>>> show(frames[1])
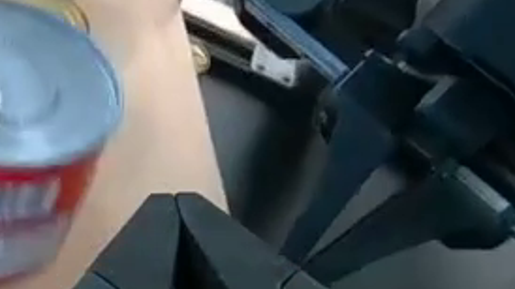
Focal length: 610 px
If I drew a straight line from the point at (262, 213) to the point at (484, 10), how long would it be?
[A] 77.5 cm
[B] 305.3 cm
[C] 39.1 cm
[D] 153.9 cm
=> [C]
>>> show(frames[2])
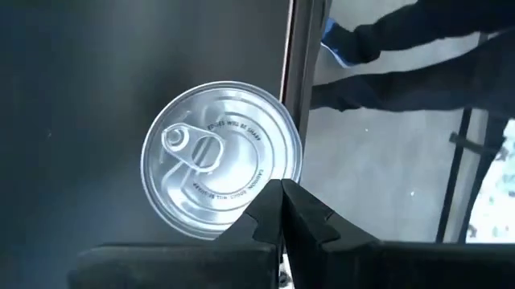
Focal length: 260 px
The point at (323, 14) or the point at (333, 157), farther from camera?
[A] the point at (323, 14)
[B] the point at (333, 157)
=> [B]
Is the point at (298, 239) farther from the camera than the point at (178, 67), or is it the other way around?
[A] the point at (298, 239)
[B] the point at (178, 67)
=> [B]
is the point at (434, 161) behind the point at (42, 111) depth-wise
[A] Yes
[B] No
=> [A]
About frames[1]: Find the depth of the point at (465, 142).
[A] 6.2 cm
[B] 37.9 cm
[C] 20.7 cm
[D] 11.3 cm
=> [C]
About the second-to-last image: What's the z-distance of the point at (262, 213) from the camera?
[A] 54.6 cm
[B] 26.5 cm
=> [A]
